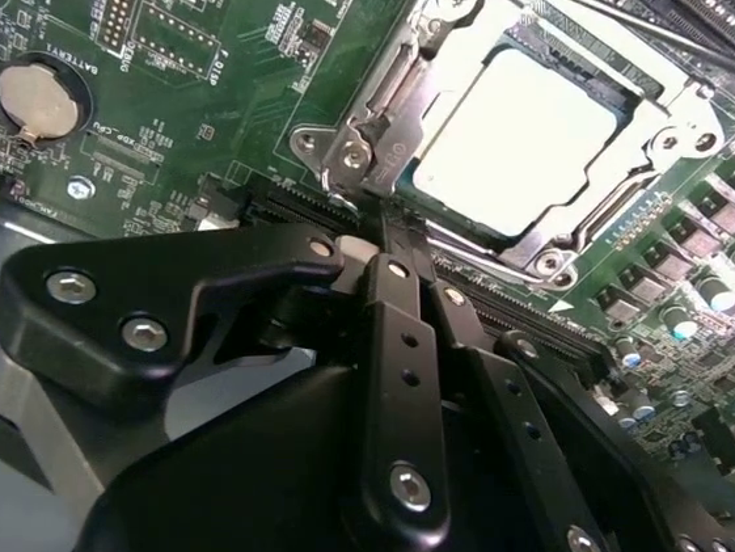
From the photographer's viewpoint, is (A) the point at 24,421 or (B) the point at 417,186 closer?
(A) the point at 24,421

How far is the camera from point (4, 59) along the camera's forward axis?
5.07 inches

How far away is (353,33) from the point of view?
12.5 cm

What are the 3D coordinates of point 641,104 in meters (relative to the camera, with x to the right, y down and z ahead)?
(0.069, -0.043, 0.130)

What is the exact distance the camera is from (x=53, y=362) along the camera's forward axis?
6.5cm

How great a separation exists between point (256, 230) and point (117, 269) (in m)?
0.033

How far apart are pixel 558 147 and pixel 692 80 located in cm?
3.6

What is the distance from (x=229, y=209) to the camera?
0.442 feet

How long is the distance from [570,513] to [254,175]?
11.5 cm

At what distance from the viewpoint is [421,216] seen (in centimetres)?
15.4

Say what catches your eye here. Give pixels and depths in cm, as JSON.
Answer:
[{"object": "cpu cover", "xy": [653, 127], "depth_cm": 13.4}, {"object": "green motherboard", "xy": [202, 96], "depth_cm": 13.5}, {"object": "thin locking lever", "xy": [620, 17], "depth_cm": 12.2}, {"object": "little capacitors", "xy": [717, 294], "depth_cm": 16.5}]

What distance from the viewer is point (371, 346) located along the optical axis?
0.087 metres

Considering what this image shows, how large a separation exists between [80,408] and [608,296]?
0.520 feet

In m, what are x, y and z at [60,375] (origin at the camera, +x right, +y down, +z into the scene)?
(-0.039, 0.013, 0.066)

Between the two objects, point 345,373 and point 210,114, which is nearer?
point 345,373

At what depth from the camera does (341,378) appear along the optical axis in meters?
0.086

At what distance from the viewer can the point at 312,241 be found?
112 millimetres
